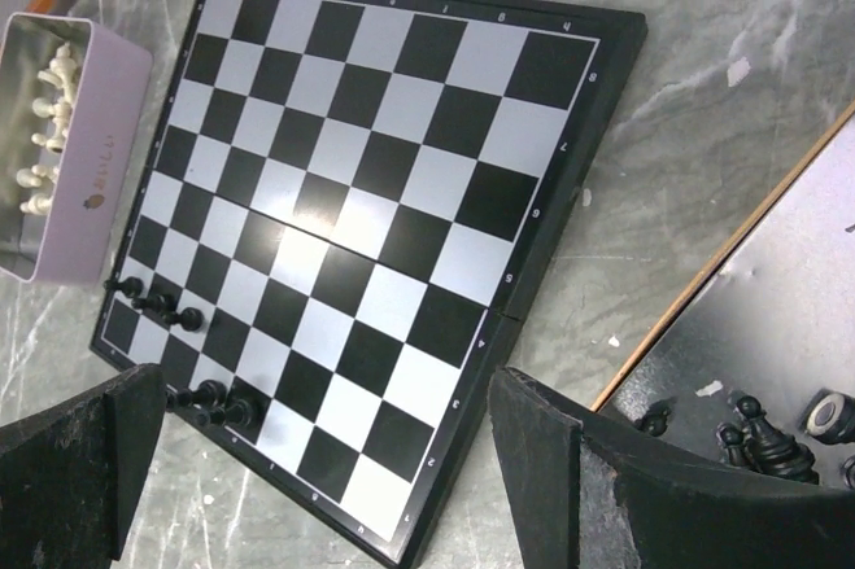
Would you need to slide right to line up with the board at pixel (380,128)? yes
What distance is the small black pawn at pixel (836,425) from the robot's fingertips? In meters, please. about 0.194 m
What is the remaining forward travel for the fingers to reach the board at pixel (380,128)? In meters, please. about 0.183 m
